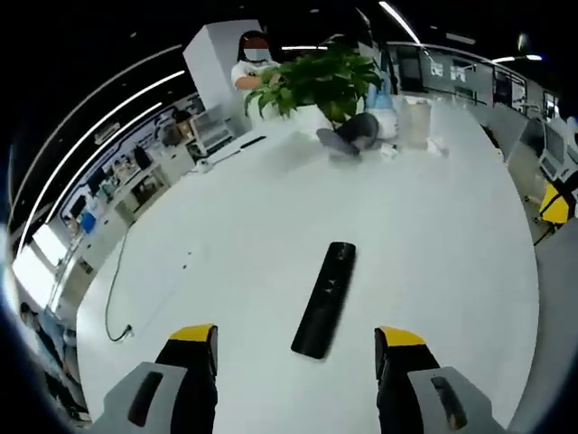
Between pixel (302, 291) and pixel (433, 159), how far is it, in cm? Approximately 41.5 cm.
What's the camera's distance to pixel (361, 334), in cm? Approximately 17.7 cm.
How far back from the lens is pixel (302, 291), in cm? Approximately 23.3 cm.
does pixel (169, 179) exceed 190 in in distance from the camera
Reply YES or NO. NO.
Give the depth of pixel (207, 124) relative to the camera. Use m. Approximately 2.053 m.
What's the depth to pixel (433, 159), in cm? Approximately 34.5 cm.
